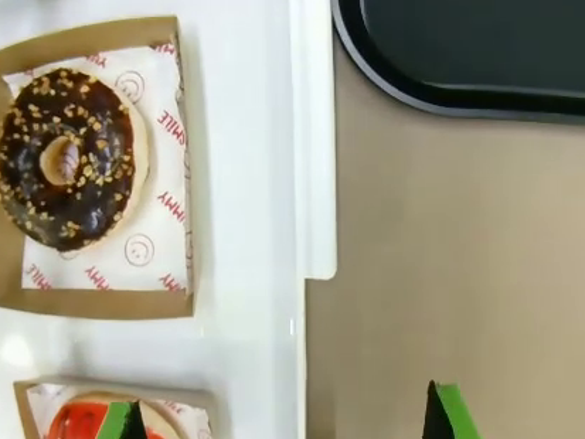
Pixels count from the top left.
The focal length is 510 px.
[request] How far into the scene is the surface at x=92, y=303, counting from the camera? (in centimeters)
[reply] About 26.2 centimeters from the camera.
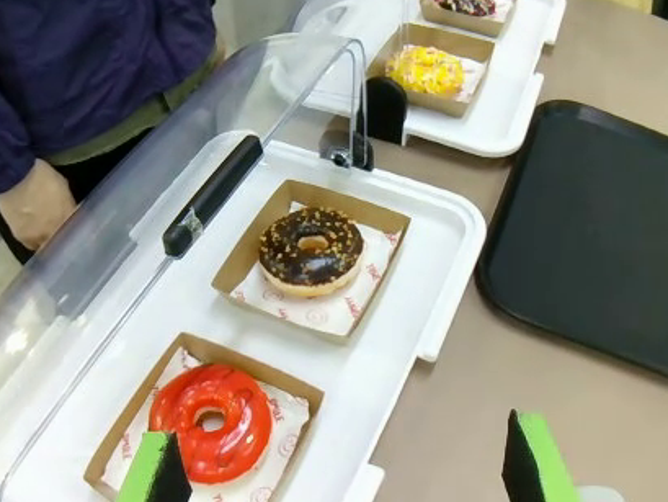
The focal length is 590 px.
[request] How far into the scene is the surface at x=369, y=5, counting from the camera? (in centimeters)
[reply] About 54.4 centimeters from the camera.
